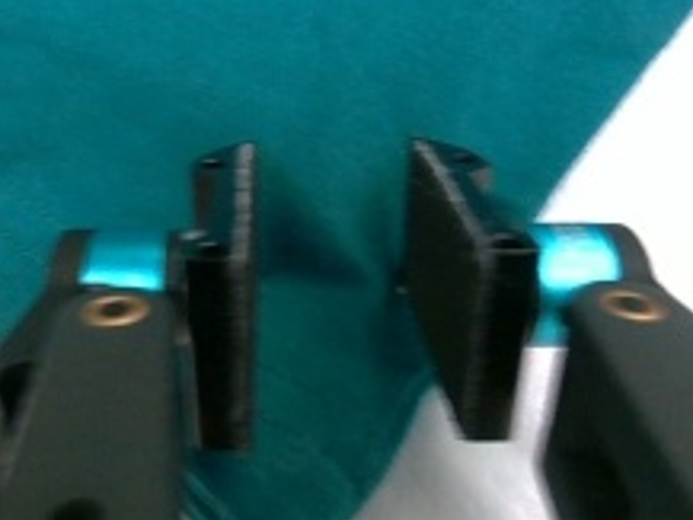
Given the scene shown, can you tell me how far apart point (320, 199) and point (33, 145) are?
0.199ft

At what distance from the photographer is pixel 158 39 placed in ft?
0.486

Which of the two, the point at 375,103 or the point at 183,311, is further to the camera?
the point at 375,103

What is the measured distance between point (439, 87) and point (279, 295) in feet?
0.188

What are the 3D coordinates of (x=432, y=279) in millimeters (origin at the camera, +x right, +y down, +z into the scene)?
(12, 3, 102)

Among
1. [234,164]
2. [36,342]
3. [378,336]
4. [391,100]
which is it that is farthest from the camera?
[391,100]

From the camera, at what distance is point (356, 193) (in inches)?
5.34

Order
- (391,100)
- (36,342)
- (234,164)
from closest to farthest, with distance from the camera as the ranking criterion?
(36,342)
(234,164)
(391,100)

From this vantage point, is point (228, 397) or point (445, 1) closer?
point (228, 397)

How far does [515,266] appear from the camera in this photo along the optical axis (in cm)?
8.3

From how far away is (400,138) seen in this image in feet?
0.469

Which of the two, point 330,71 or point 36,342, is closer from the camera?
point 36,342

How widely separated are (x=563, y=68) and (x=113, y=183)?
0.099m

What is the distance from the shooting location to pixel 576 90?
153 millimetres

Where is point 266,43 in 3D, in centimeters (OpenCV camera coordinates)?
(-1.8, -4.8, 15.0)

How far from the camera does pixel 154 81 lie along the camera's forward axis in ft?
0.476

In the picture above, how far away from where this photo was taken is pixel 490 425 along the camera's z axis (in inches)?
3.65

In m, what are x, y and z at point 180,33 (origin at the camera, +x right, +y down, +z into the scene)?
(-0.037, -0.050, 0.149)

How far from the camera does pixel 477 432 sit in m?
0.093

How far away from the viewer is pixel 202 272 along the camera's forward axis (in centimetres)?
8.1

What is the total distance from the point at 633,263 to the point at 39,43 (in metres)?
0.126
